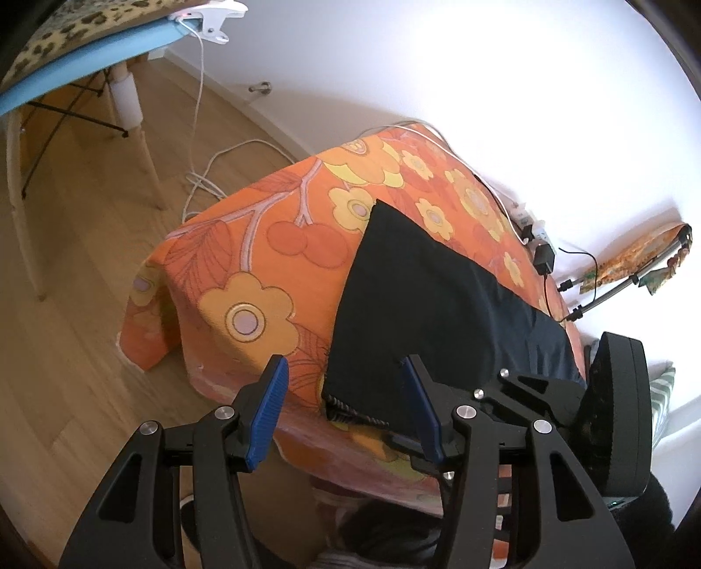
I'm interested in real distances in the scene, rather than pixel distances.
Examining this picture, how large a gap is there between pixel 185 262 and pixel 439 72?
0.660 meters

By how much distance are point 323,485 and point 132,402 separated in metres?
0.397

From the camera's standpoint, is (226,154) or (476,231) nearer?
(476,231)

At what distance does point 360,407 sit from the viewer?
155mm

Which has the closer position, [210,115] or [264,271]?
[264,271]

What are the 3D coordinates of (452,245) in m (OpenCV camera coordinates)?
(0.134, -0.057, 0.320)

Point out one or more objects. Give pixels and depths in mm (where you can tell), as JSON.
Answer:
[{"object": "white cable", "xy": [196, 114]}, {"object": "wooden floor", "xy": [65, 315]}, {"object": "orange flowered cloth", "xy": [263, 244], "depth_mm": 186}]

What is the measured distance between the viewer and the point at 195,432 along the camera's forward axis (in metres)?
0.061

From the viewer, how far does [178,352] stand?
40.8 centimetres

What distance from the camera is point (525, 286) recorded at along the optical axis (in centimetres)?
41.9

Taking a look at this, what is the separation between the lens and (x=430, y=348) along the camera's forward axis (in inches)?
8.23

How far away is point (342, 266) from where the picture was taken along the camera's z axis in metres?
0.213

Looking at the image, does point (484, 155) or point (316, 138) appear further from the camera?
point (316, 138)

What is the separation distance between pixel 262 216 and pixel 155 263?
0.293 feet

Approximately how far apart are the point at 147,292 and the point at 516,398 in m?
0.289

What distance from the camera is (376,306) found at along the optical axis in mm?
203

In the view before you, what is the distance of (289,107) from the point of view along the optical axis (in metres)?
0.693

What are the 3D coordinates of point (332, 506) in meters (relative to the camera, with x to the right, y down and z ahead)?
(-0.029, 0.442, 0.416)
